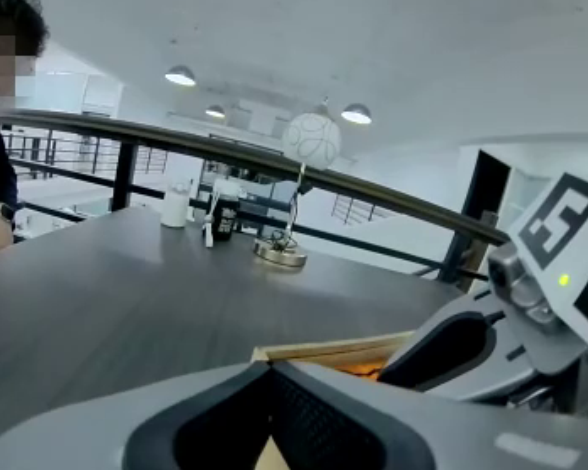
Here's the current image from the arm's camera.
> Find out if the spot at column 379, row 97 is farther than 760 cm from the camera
no
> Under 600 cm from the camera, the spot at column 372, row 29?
yes
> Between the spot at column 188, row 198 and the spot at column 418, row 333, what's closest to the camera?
the spot at column 418, row 333
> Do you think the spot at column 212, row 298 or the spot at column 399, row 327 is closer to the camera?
the spot at column 212, row 298
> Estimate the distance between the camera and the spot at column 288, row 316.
38.4 cm
